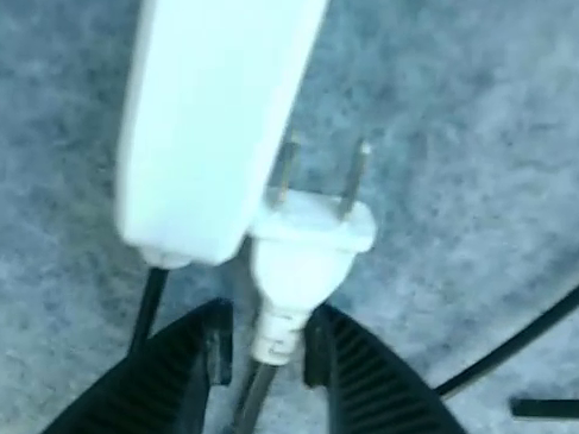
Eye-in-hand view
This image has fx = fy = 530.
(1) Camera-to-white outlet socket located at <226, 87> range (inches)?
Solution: 2.7
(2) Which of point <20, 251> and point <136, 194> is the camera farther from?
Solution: point <20, 251>
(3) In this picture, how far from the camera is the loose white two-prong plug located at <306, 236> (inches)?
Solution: 3.8
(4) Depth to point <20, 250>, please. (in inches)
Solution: 4.1
